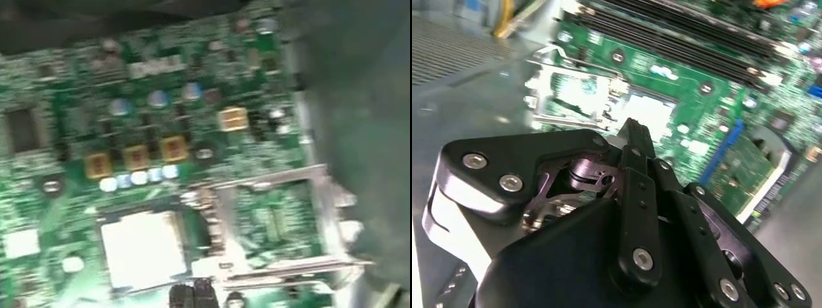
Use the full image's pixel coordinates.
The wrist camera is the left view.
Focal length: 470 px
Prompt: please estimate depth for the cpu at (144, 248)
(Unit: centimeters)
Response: The range from the camera to the cpu at (144, 248) is 22.5 cm.

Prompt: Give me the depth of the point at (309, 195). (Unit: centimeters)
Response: The z-distance from the camera to the point at (309, 195) is 24.1 cm.

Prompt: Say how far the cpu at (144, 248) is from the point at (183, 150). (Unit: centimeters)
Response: The straight-line distance between the cpu at (144, 248) and the point at (183, 150) is 5.0 cm.

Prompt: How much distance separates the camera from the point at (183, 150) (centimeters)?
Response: In camera coordinates, the point at (183, 150) has a depth of 22.3 cm.

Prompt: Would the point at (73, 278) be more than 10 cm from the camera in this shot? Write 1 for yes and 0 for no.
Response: 1

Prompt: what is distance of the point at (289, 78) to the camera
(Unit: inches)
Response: The point at (289, 78) is at a depth of 9.4 in.

